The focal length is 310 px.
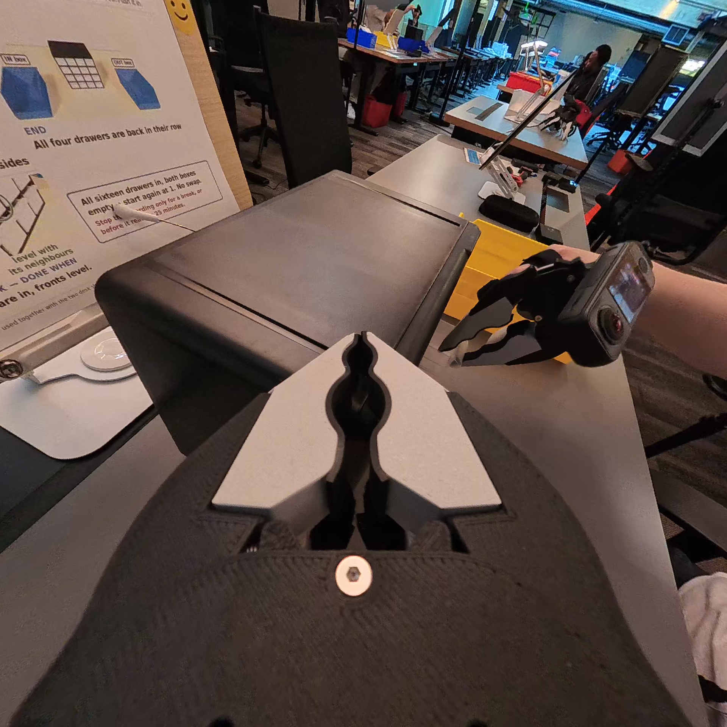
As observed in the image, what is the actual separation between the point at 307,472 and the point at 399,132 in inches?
202.92

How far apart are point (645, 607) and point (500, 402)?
247 millimetres

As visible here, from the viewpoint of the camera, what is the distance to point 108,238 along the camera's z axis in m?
0.230

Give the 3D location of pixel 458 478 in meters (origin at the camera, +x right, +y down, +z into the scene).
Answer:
(0.022, 0.026, 0.070)

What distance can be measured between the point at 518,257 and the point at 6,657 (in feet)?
2.639

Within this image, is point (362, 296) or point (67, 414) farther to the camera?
point (67, 414)

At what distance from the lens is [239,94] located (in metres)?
3.332

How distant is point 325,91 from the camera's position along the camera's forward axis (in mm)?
928

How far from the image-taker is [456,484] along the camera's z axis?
0.068 m

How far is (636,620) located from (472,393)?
27.5cm

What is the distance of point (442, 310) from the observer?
0.200 metres

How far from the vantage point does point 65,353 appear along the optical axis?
34.2 cm

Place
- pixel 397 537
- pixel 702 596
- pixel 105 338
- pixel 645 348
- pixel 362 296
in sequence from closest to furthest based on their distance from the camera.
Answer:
pixel 362 296 → pixel 397 537 → pixel 105 338 → pixel 702 596 → pixel 645 348

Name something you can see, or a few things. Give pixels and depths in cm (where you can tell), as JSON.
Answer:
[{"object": "bare grey table", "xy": [531, 452]}, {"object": "black cabinet", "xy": [315, 251], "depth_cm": 20.2}, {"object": "instruction poster", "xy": [98, 157], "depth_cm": 21.7}, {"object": "yellow bin", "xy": [498, 251], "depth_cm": 62.7}]

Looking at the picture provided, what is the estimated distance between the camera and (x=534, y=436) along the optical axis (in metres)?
0.417

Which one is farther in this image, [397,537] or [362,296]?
[397,537]

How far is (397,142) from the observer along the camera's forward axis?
3.790 m

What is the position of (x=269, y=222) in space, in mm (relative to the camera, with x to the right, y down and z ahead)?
(-66, -99, 214)
